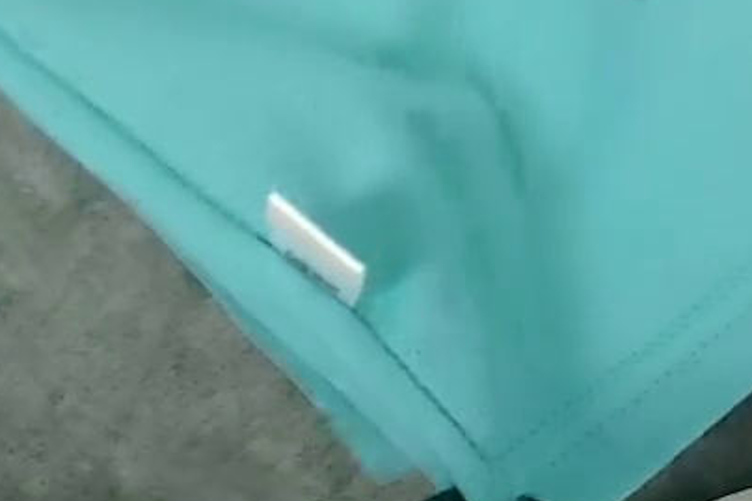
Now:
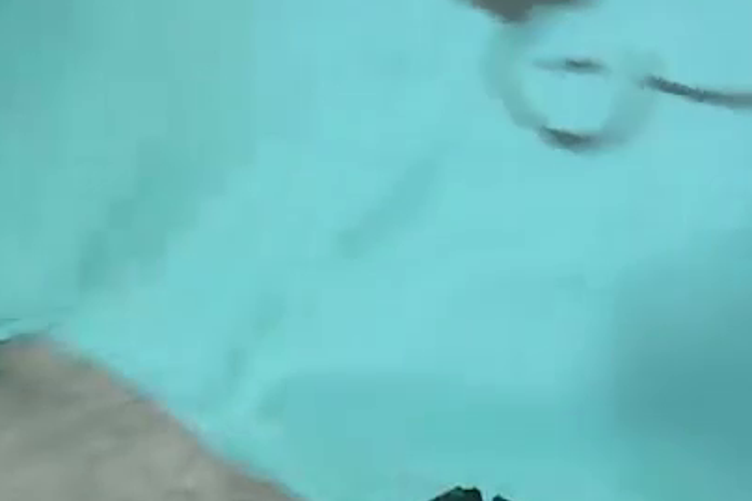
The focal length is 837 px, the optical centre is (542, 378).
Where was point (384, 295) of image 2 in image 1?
out of view
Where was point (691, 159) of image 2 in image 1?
out of view
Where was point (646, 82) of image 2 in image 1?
out of view
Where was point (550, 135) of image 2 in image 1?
out of view
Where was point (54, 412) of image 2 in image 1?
out of view
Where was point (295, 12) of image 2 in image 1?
out of view
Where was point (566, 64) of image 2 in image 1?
out of view
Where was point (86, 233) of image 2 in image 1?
out of view
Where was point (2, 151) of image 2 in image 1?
out of view
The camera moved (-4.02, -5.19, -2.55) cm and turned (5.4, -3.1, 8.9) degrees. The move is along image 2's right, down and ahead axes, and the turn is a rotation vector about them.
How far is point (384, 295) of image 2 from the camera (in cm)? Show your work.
Match in image 1: out of view, so can't triangulate
Depth ≈ 17.9 cm
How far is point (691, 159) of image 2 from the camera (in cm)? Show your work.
Match in image 1: out of view, so can't triangulate
Depth ≈ 17.5 cm
